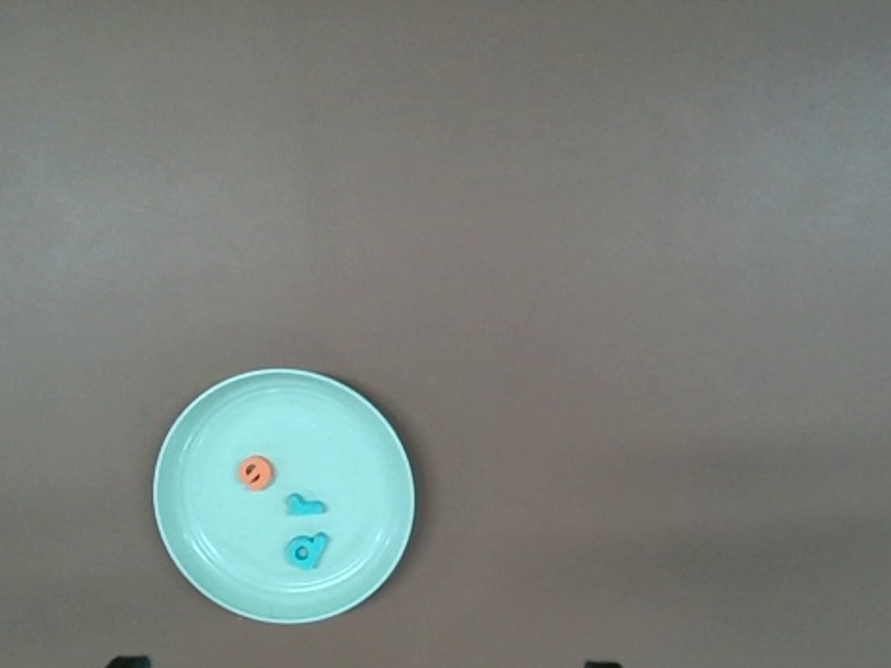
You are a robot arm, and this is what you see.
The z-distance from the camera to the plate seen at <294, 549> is 57.6cm.
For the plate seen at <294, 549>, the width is 19.7cm.
